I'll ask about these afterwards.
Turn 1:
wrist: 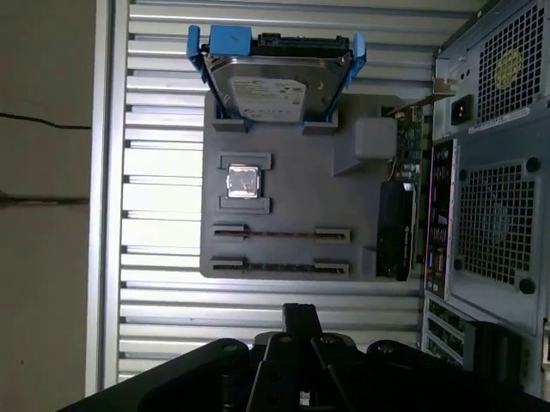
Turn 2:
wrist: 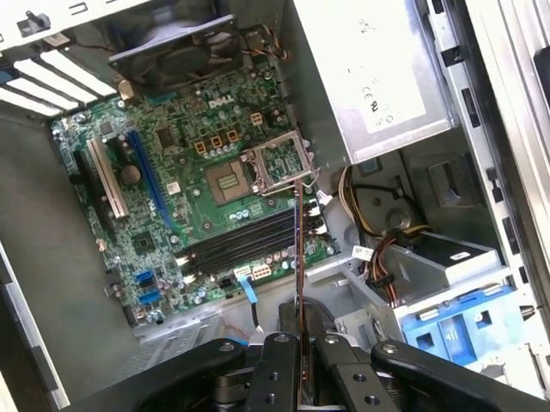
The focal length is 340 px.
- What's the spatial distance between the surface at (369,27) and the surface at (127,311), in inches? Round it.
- 14 inches
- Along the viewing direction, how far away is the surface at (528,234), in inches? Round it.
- 9 inches
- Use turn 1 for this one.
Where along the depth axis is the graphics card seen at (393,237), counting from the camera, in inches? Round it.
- 12 inches
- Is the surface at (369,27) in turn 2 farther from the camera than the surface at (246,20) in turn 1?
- no
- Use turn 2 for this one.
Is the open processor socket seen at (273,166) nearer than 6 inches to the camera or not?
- no
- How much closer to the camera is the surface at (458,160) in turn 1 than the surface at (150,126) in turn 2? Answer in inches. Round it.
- 2 inches
